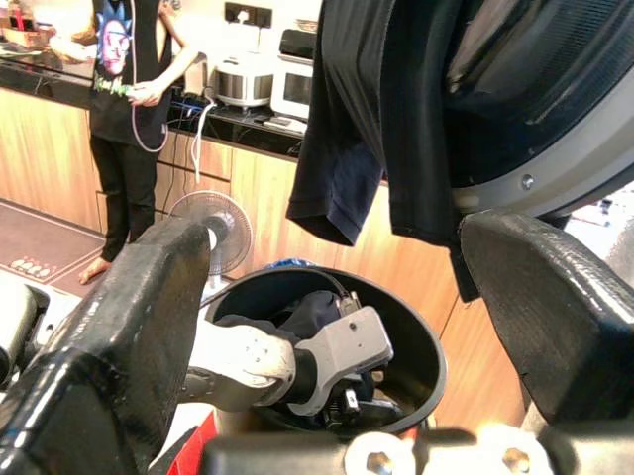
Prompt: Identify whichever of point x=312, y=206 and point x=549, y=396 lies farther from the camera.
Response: Point x=312, y=206, it's more distant.

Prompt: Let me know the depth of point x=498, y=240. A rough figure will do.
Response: The depth is 9 cm.

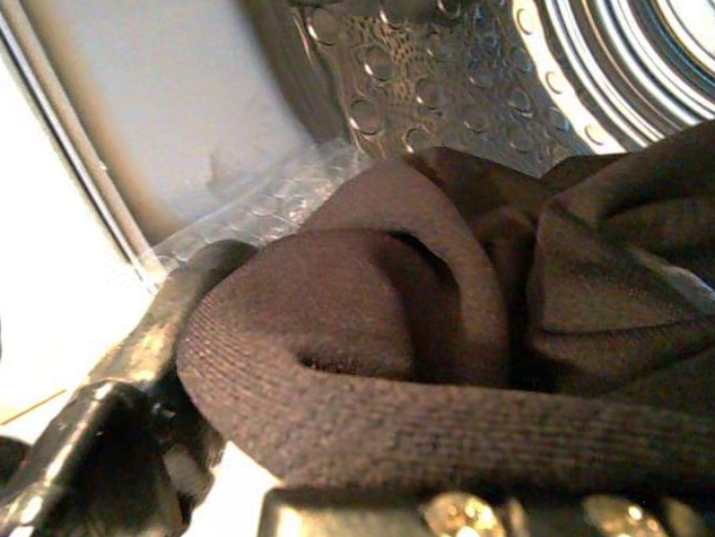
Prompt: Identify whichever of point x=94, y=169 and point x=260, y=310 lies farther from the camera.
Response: Point x=94, y=169, it's more distant.

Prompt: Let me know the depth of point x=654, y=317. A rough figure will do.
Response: The depth is 6 cm.

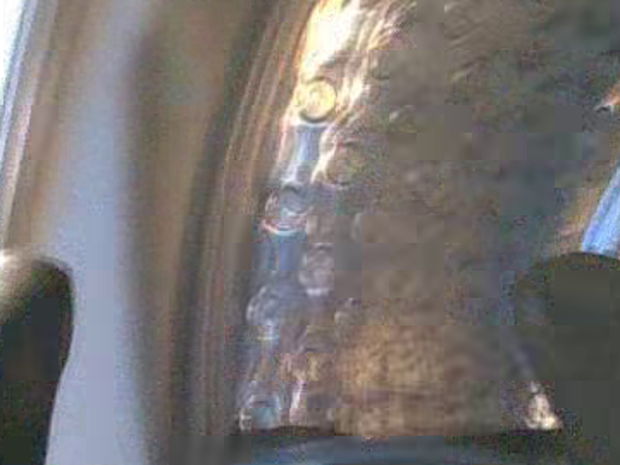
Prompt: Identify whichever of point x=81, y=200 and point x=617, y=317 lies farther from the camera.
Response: Point x=81, y=200, it's more distant.

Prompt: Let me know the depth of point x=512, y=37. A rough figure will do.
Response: The depth is 41 cm.

